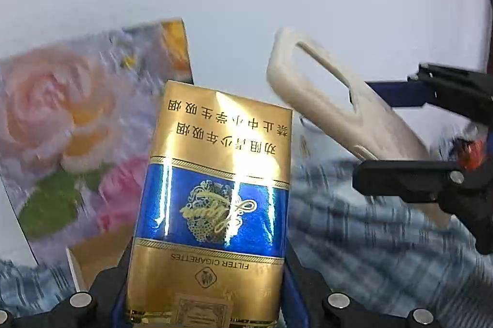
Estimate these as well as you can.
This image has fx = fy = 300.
For the blue plaid cloth @ [377, 251] to end up at the gold cigarette pack, does it shift right or left?
left
Using the gold cigarette pack as the baseline, is the blue plaid cloth @ [377, 251] farther from the camera or closer to it?
farther
Does the gold cigarette pack have a width smaller than 3 cm? Answer yes or no.
No.
